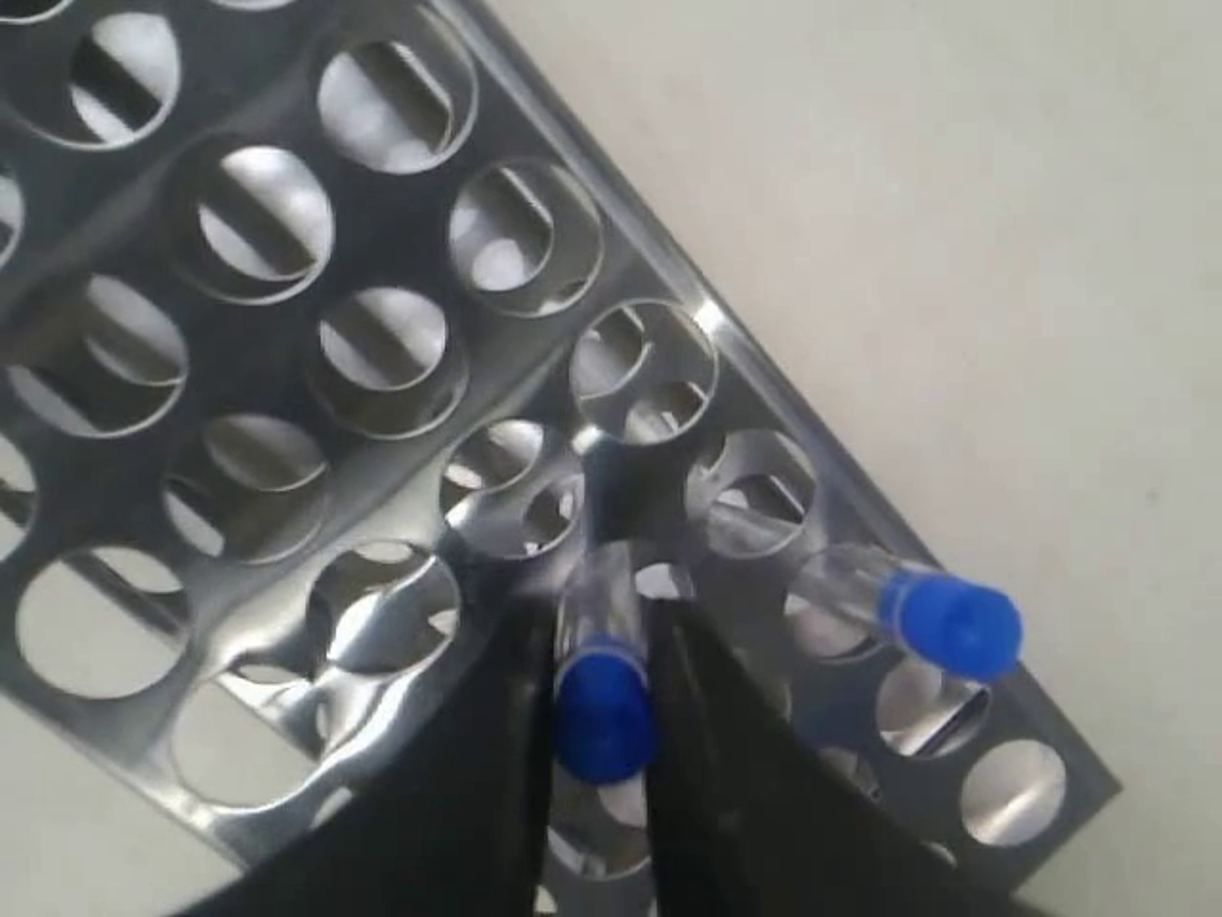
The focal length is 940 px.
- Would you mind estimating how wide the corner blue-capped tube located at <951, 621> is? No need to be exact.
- 11 mm
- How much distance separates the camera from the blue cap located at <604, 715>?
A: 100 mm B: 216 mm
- A
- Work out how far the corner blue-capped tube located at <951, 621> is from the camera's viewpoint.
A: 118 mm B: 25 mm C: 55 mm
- A
